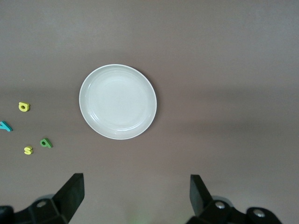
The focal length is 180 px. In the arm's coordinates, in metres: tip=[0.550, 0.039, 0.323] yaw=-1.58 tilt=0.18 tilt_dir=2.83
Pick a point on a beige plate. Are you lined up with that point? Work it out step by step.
Beige plate: at (118, 102)
Going straight down, the gripper lands at: (151, 101)
Error right in the image: about -0.089 m
Error up in the image: about -0.006 m
Image right, in the arm's axes = (cos(yaw), sin(yaw)) = (cos(-1.58), sin(-1.58)) = (-0.009, -1.000)
Image up, in the arm's axes = (-sin(yaw), cos(yaw)) = (1.000, -0.009)
Move = error right * image right + error up * image up = -0.089 * (-0.009, -1.000) + (-0.006) * (1.000, -0.009) = (-0.005, 0.089) m
Goal = tip + move = (0.550, 0.039) + (-0.005, 0.089) = (0.545, 0.128) m
Length of the move = sqrt((-0.005)^2 + 0.089^2) = 0.089 m
Lined up (within 0.02 m)? 0.089 >= 0.02, so no
